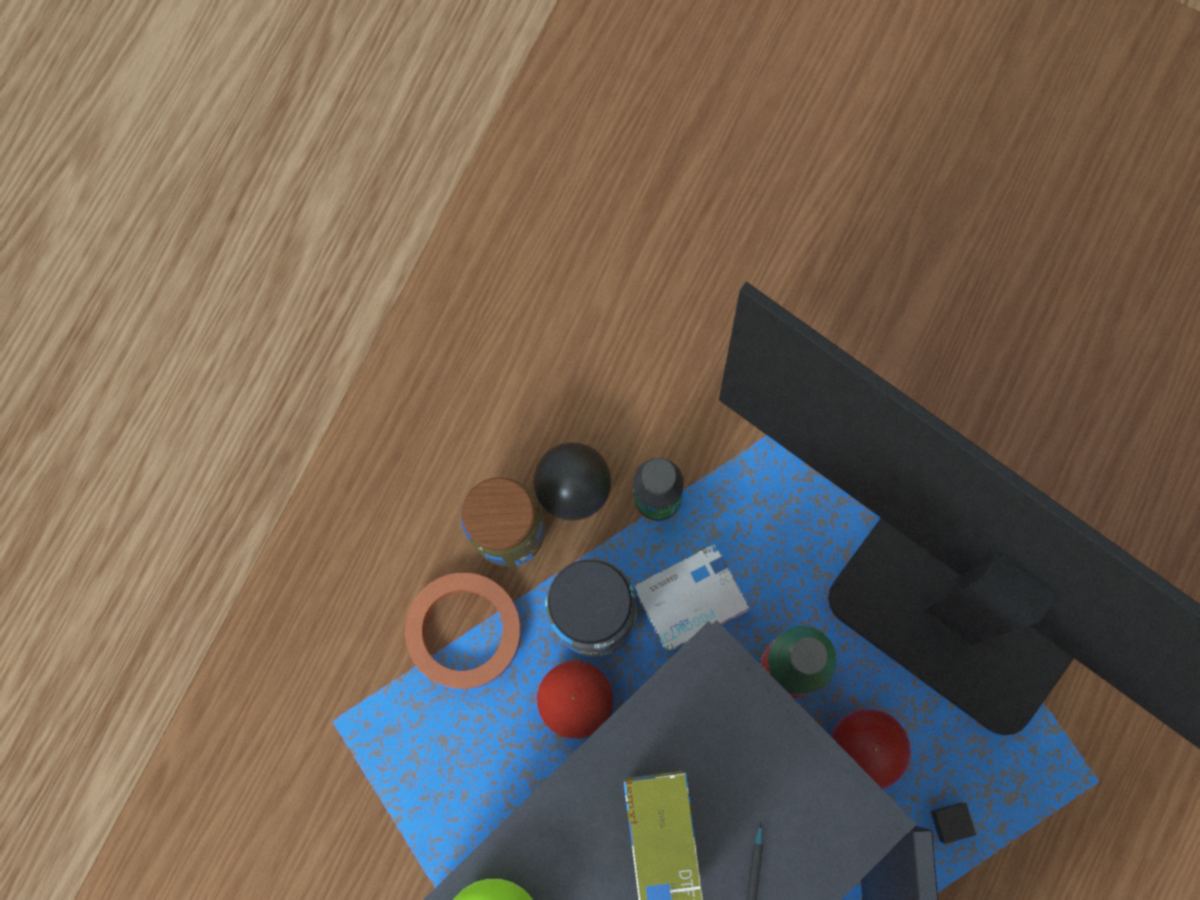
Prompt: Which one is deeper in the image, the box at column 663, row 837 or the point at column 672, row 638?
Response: The point at column 672, row 638

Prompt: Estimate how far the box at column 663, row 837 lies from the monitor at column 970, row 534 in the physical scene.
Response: 0.41 m

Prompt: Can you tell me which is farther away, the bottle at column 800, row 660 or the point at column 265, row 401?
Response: The point at column 265, row 401

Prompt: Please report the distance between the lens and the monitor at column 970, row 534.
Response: 1.31 m

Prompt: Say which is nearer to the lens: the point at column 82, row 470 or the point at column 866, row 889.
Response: The point at column 866, row 889

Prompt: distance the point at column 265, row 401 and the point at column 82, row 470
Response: 0.27 m

